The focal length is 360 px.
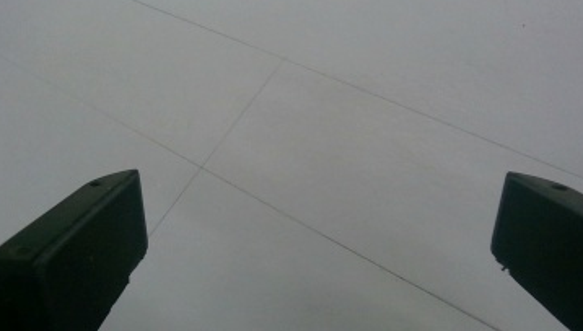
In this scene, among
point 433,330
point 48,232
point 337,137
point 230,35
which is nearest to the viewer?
point 48,232

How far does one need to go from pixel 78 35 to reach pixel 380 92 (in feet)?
0.747

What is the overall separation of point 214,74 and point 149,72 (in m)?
0.047

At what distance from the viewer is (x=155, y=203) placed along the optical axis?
7.84 inches

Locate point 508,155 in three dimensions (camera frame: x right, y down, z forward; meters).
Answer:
(0.119, -0.005, 0.195)

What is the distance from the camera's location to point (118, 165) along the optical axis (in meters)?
0.212

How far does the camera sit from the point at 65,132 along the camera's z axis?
0.739ft

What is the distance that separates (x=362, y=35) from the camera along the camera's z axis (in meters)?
0.243

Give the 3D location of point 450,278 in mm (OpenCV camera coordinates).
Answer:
(76, 54, 170)

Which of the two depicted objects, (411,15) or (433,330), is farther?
(411,15)

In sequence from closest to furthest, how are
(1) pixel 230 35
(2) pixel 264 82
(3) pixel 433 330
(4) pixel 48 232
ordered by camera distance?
(4) pixel 48 232 < (3) pixel 433 330 < (2) pixel 264 82 < (1) pixel 230 35

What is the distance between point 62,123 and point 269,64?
142 millimetres

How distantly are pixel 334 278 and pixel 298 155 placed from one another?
0.231 feet

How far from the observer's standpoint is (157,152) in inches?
8.42

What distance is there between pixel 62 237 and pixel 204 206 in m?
0.137

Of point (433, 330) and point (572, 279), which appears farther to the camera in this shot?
point (433, 330)

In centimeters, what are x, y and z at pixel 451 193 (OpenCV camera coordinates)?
(8.5, 1.5, 18.8)

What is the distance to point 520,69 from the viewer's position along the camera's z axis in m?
0.220

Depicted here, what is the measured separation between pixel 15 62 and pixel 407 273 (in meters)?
0.303

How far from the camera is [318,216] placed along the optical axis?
189 mm

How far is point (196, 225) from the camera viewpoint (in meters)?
0.192

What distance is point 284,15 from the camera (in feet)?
0.846

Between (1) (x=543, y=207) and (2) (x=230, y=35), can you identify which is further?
(2) (x=230, y=35)
